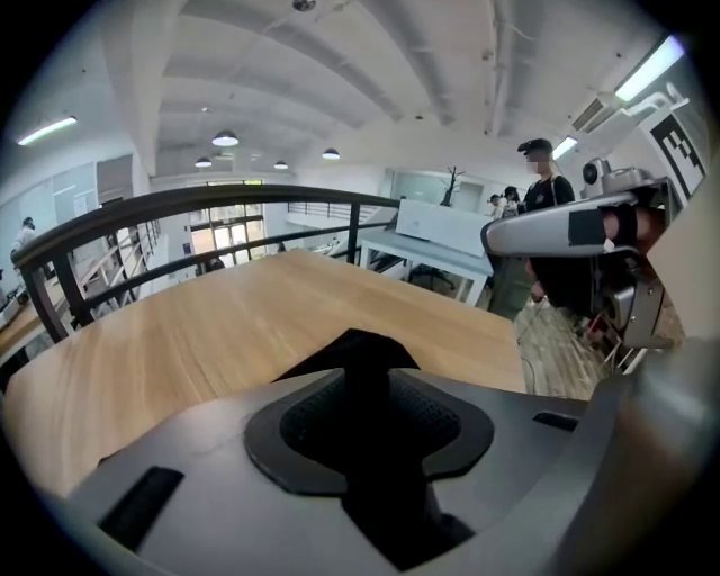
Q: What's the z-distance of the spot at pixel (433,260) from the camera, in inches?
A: roughly 33.7 inches
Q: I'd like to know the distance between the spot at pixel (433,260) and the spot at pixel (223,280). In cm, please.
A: roughly 89.0 centimetres
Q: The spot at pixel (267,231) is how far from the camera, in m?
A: roughly 5.898 metres
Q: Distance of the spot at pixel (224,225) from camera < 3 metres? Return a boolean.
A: false
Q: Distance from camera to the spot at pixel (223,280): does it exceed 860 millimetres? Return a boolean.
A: false
